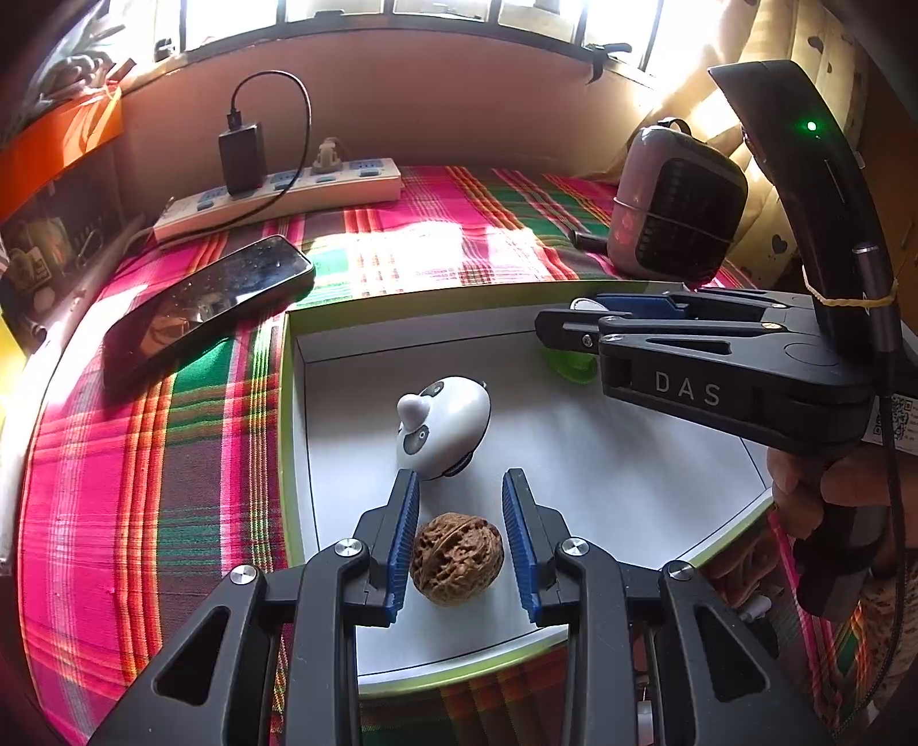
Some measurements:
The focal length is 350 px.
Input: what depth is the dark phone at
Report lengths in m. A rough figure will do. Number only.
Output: 0.19
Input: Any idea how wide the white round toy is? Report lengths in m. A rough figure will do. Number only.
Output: 0.03
